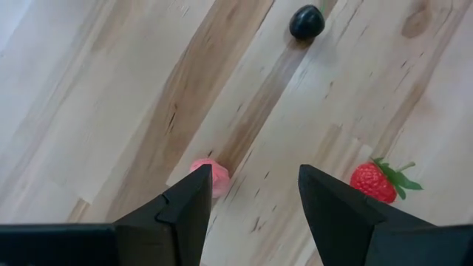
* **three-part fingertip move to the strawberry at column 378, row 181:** 88 mm right, 32 mm down, 50 mm forward
